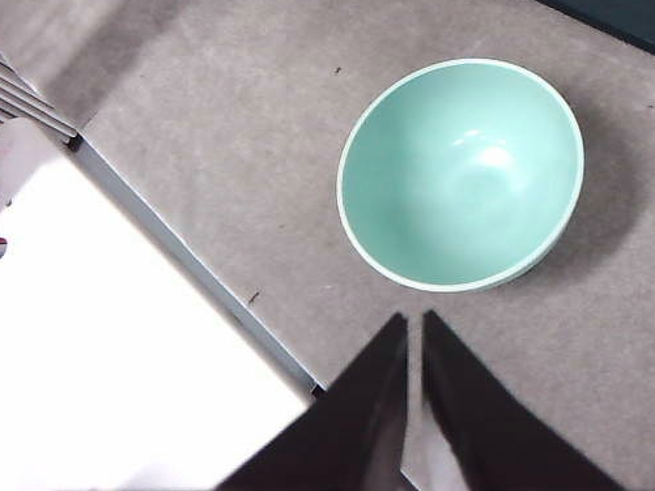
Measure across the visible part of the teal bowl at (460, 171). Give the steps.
Actual size ≈ 12.3 cm
Edges: (337, 175), (582, 175)
Apparent size = 582 − 337 = 245 px
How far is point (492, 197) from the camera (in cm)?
32.6
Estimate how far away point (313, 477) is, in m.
0.069
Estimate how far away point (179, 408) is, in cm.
33.8
